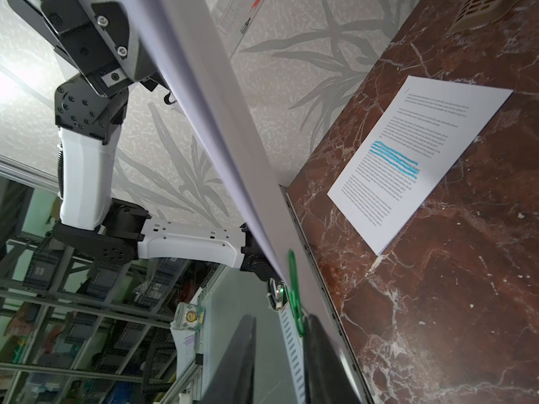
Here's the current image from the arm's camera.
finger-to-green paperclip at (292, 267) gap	1 inch
